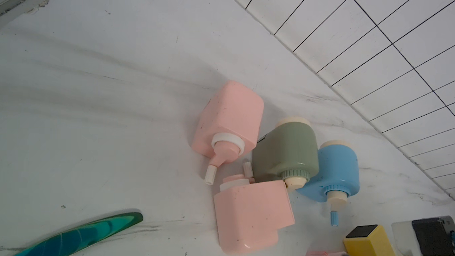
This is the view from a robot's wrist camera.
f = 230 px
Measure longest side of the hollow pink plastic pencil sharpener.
About 87 millimetres

